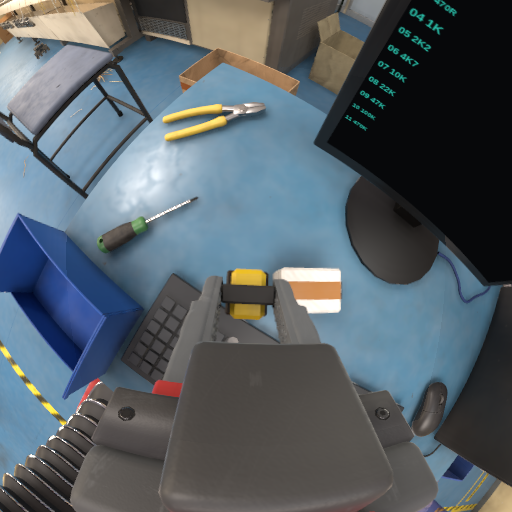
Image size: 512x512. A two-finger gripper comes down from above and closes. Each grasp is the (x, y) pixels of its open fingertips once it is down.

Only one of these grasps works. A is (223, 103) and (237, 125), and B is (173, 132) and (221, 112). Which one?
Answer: A

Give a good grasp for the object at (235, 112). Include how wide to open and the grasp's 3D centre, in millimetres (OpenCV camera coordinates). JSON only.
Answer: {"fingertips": [[208, 103], [221, 135]], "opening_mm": 80, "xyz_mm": [-69, -227, 351]}

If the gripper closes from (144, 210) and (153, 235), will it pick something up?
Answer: Yes

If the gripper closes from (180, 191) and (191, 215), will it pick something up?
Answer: No

